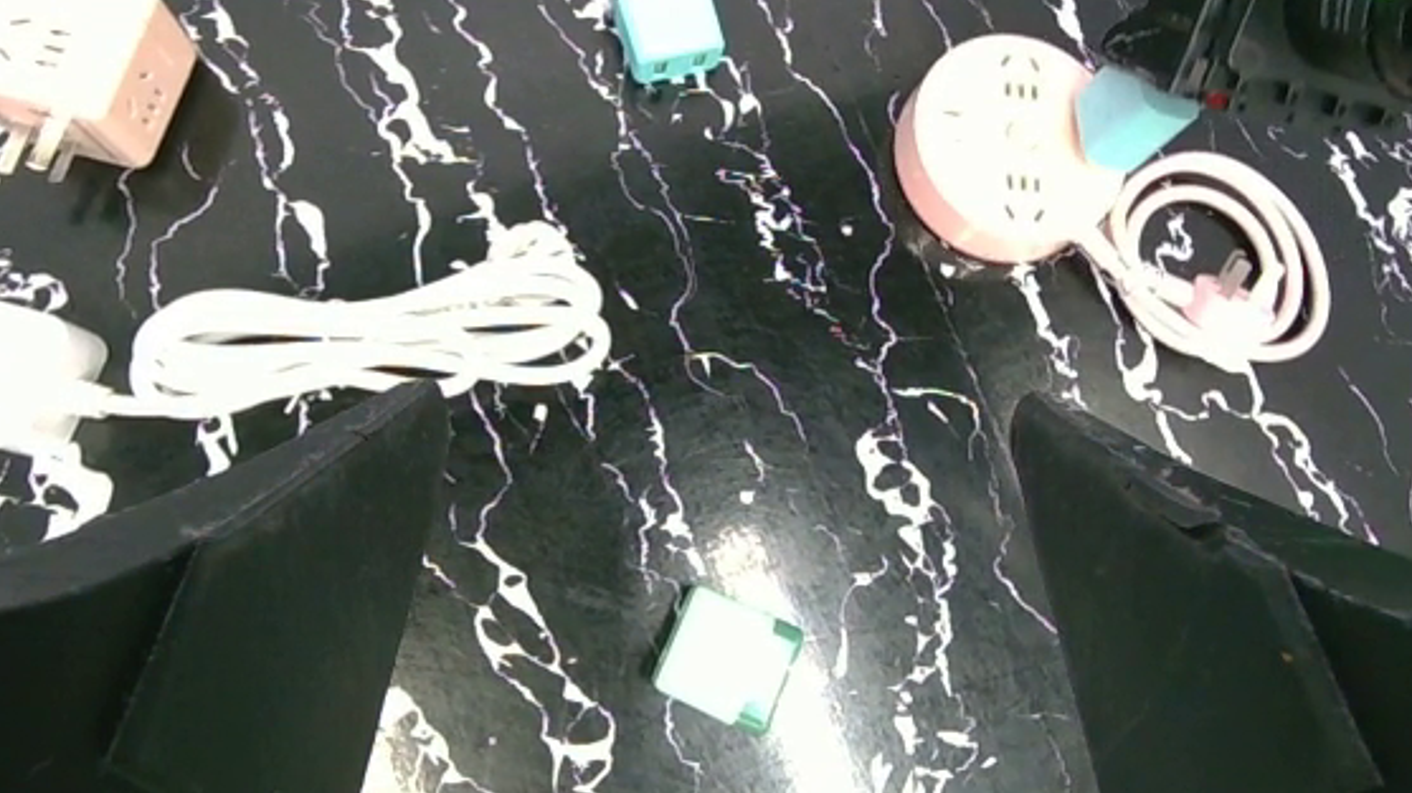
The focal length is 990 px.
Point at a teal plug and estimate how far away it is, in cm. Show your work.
Position in the image: (1131, 117)
Opposite edges: (1078, 101), (1168, 143)
Size in pixels = √((1168 − 1078)² + (143 − 101)²) = 99 px
True size ≈ 4.2 cm
Distance = focal length × true size ÷ size in pixels = 990 × 4.2 ÷ 99 = 42.0 cm
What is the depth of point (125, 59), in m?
0.36
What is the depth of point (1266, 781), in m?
0.08
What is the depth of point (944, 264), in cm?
44.6
